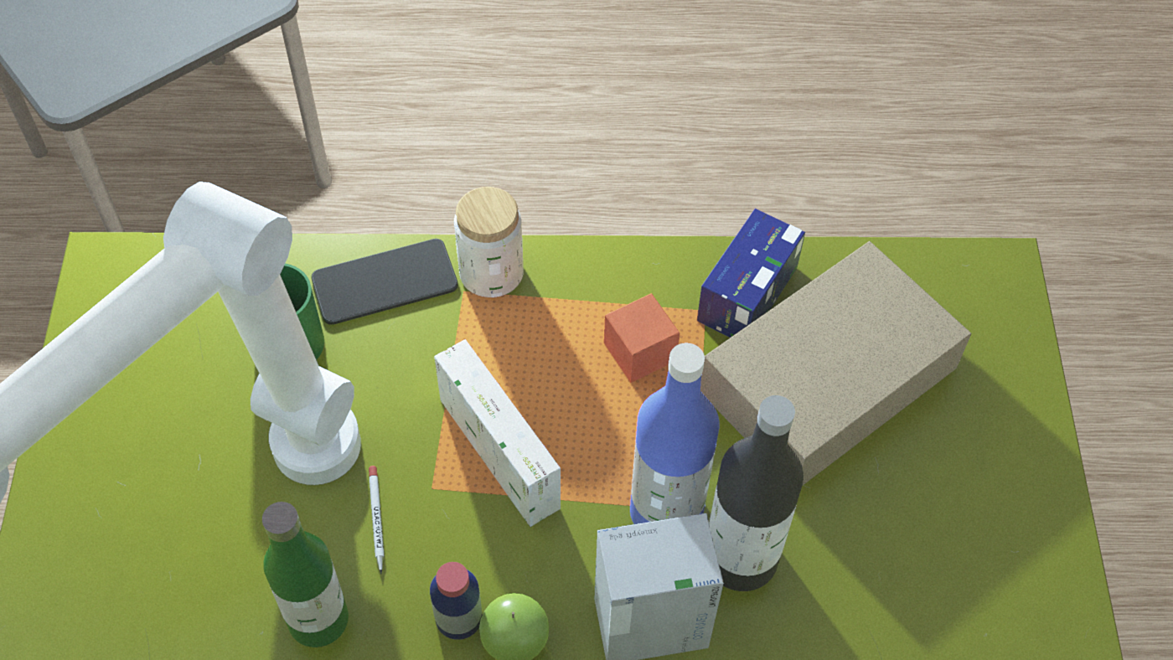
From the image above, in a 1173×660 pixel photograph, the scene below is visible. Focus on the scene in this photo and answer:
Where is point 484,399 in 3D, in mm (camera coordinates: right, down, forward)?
(-103, 70, 1482)

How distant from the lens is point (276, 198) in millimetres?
2683

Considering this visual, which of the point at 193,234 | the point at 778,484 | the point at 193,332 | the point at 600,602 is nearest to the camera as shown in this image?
the point at 193,234

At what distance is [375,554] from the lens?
1.48 meters

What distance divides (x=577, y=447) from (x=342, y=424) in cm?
25.0

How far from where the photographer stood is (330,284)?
165.7 cm

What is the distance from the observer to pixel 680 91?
2834 millimetres

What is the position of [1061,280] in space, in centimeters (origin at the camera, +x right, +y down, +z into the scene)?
(84.3, -8.8, 260.7)

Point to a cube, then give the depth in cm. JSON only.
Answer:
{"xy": [640, 337], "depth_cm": 156.4}

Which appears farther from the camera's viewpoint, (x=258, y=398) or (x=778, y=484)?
(x=258, y=398)

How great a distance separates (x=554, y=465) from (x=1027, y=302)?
1.964ft

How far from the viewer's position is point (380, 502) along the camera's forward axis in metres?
1.52

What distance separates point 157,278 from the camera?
116.8cm

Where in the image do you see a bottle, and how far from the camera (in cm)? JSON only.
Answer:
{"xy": [674, 444], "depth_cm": 133.4}

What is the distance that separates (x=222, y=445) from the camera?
155.5 cm

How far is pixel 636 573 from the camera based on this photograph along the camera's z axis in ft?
4.29

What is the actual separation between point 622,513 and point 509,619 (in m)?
0.19

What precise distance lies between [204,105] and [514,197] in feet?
2.08

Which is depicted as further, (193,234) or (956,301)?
(956,301)
